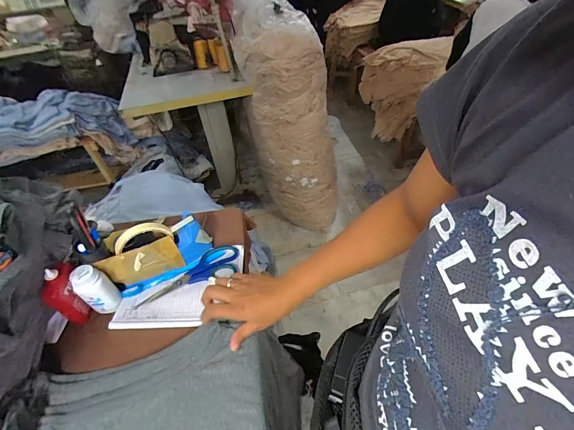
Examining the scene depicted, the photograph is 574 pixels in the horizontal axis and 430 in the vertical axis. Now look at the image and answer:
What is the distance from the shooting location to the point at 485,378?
160 millimetres

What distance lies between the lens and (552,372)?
13.1 centimetres

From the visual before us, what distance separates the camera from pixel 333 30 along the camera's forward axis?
2.016m

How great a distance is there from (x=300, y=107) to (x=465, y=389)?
118.5 centimetres

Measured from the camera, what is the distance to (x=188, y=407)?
1.354 feet

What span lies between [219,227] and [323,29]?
6.465ft

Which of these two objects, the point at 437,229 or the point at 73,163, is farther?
the point at 73,163

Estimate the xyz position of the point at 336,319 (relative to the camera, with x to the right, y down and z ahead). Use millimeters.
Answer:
(222, 471, 1371)

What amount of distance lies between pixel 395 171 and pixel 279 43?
1.239 m

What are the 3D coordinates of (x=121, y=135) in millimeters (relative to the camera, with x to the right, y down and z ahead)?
(-881, -425, 1613)

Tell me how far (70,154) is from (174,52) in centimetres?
134.0

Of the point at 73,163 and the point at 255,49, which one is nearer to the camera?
the point at 255,49

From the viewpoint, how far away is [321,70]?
1184 mm

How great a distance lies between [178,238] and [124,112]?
862mm

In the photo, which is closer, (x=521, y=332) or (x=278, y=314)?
(x=521, y=332)

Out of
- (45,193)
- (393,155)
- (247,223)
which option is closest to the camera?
(45,193)

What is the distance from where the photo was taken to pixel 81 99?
1.592 metres

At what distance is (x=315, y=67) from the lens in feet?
3.804

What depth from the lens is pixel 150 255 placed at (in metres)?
0.511

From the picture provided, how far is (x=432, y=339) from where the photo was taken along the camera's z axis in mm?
188

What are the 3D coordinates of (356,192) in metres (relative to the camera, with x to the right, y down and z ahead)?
(0.425, -0.137, 1.866)

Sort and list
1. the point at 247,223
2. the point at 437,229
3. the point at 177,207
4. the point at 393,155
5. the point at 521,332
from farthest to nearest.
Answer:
the point at 393,155
the point at 177,207
the point at 247,223
the point at 437,229
the point at 521,332

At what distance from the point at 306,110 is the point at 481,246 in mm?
1165
